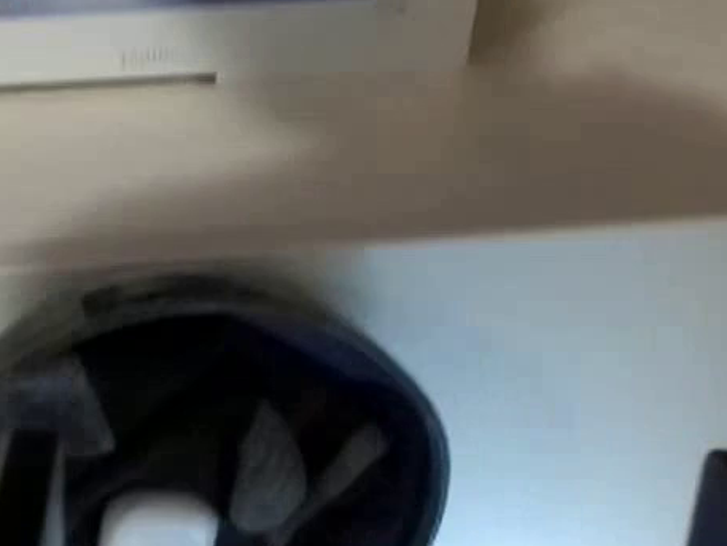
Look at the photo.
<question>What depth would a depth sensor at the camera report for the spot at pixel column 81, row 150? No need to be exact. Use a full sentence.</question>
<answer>In this image, the depth of the spot at pixel column 81, row 150 is roughly 0.49 metres.</answer>
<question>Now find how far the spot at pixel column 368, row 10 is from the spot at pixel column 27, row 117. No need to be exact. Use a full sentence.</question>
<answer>distance from the spot at pixel column 27, row 117 to the spot at pixel column 368, row 10 is roughly 0.16 metres</answer>
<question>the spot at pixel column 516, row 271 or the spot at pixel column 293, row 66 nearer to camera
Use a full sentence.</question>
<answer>The spot at pixel column 516, row 271 and the spot at pixel column 293, row 66 differ in depth, and the closer of them is the spot at pixel column 516, row 271.</answer>
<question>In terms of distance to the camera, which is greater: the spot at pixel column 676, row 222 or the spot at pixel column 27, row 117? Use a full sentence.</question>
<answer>Out of the spot at pixel column 676, row 222 and the spot at pixel column 27, row 117, the one further from the camera is the spot at pixel column 27, row 117.</answer>
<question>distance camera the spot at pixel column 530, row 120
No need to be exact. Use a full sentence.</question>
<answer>Relative to the camera, the spot at pixel column 530, row 120 sits at a depth of 0.54 metres.</answer>
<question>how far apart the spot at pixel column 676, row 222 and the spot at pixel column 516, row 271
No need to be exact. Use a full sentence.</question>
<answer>The spot at pixel column 676, row 222 and the spot at pixel column 516, row 271 sit about 0.06 metres from each other.</answer>
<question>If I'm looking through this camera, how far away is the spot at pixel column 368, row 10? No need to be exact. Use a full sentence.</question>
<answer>In camera coordinates, the spot at pixel column 368, row 10 has a depth of 0.55 metres.</answer>
